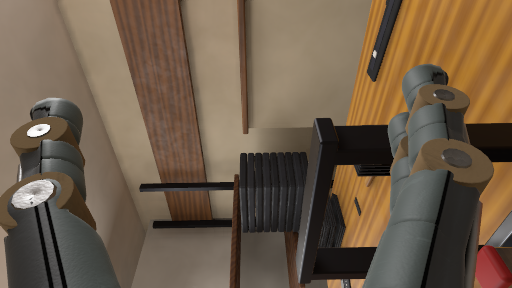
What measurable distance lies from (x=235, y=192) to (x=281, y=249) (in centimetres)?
83.1

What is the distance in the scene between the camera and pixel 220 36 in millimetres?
2133

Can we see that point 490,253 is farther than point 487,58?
No

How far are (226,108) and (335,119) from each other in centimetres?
82.3

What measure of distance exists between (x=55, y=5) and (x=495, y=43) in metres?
2.26

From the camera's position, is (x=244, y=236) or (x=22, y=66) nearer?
(x=22, y=66)

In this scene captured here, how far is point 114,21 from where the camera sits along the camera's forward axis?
2058 millimetres

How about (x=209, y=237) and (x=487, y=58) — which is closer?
(x=487, y=58)

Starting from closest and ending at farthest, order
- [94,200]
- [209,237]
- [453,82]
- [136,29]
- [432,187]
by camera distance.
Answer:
[432,187] < [453,82] < [136,29] < [94,200] < [209,237]

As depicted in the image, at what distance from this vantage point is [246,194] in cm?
211.2

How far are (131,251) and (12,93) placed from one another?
1970 mm

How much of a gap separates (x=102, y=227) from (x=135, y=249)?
791 millimetres

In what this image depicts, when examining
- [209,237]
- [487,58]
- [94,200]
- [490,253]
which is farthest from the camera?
[209,237]

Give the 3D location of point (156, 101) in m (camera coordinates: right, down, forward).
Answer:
(-0.725, -0.310, 2.364)

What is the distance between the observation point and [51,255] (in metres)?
0.06

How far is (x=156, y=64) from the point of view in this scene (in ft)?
7.14

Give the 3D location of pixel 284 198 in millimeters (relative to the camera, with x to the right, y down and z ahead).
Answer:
(188, 359, 2136)

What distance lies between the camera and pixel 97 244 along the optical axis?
0.233 feet

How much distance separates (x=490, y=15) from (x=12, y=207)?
64.9cm

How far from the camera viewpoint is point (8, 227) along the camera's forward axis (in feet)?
0.23

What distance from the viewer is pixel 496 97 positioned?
503 mm

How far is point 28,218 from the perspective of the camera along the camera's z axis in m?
0.07

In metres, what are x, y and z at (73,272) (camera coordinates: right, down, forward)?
(-0.034, 0.024, 0.061)
